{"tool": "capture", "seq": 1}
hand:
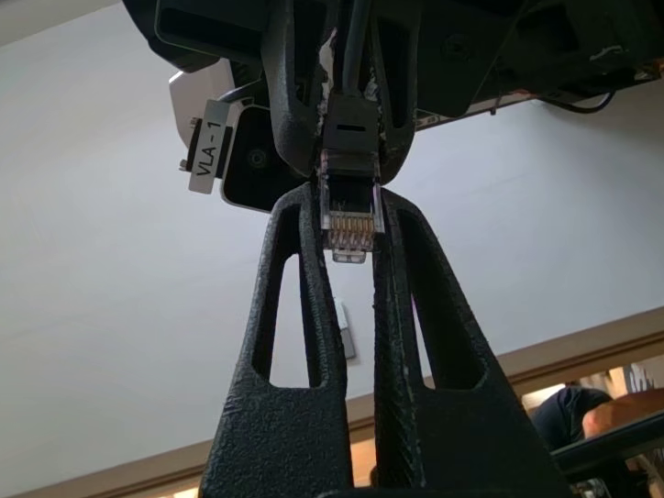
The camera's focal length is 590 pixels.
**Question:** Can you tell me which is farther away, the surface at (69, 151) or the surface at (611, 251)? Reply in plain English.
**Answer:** Seen from the camera, of the surface at (69, 151) and the surface at (611, 251) the further one is the surface at (69, 151).

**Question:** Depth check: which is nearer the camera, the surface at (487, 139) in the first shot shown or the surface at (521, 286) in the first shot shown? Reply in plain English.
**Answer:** Of the surface at (487, 139) in the first shot shown and the surface at (521, 286) in the first shot shown, the camera is closer to the surface at (521, 286) in the first shot shown.

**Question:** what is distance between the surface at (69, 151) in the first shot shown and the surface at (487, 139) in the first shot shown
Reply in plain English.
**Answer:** Measured point to point, the surface at (69, 151) in the first shot shown and the surface at (487, 139) in the first shot shown are 1.49 metres apart.

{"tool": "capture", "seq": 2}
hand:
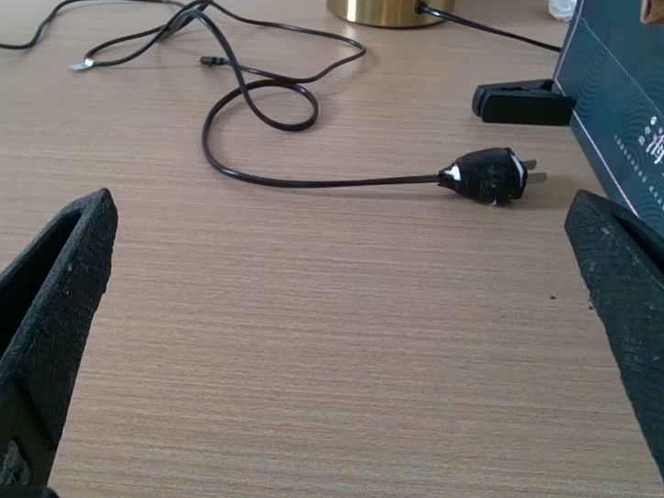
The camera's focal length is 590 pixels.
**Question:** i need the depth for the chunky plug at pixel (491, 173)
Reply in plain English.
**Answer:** The photo places the chunky plug at pixel (491, 173) at a depth of 0.30 metres.

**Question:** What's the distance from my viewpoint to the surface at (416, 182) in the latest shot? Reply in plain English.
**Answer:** The camera depth at the surface at (416, 182) in the latest shot is 0.31 metres.

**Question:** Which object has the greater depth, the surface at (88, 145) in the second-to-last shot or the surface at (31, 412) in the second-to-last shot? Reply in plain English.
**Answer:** Of the surface at (88, 145) in the second-to-last shot and the surface at (31, 412) in the second-to-last shot, the camera is farther from the surface at (88, 145) in the second-to-last shot.

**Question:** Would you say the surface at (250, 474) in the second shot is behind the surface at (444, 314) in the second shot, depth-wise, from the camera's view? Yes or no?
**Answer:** no

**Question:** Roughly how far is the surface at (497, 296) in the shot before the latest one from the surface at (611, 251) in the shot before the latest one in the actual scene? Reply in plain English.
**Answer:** Measured point to point, the surface at (497, 296) in the shot before the latest one and the surface at (611, 251) in the shot before the latest one are 0.30 metres apart.

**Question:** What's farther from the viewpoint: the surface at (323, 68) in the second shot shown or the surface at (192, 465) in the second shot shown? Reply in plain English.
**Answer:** Depth comparison of the surface at (323, 68) in the second shot shown and the surface at (192, 465) in the second shot shown: the farther is the surface at (323, 68) in the second shot shown.

